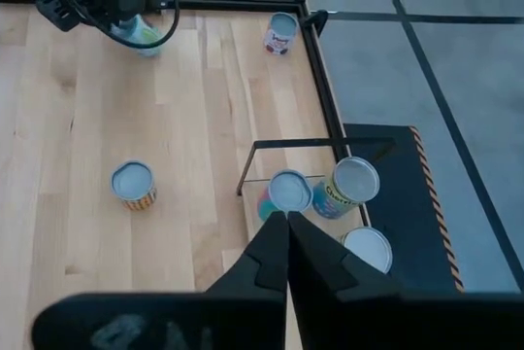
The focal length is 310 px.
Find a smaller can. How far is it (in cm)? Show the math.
Location: (286, 194)
Opposite edges: (259, 198), (310, 186)
Size in the image = sqrt((310 - 259)^2 + (198 - 186)^2) = 52 px
True size: about 7.6 cm
Depth = focal length * true size / size in the image = 310 * 7.6 / 52 = 45.3 cm
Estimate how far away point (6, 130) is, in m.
0.531
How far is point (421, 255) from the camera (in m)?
1.481
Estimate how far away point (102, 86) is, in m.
0.593
